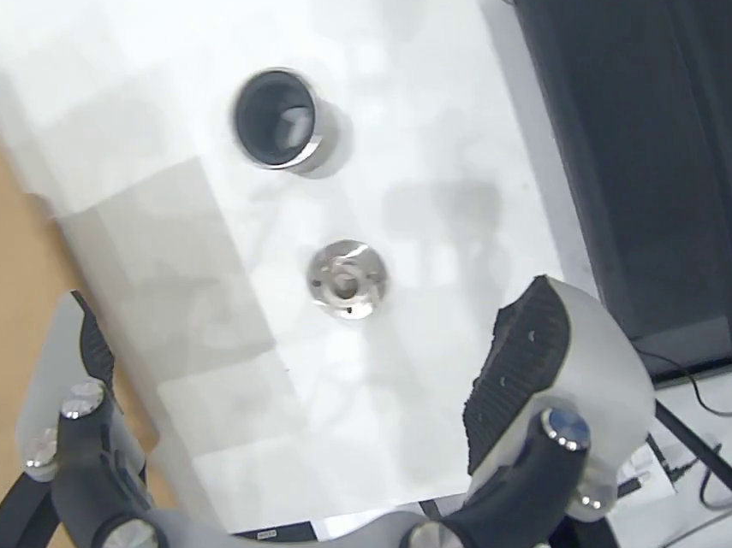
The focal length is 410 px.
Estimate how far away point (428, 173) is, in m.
0.266
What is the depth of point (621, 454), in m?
0.073
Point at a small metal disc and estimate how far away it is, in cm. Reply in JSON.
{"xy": [349, 282], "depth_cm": 29.2}
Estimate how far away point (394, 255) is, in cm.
28.2
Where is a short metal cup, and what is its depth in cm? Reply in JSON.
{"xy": [282, 124], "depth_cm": 25.2}
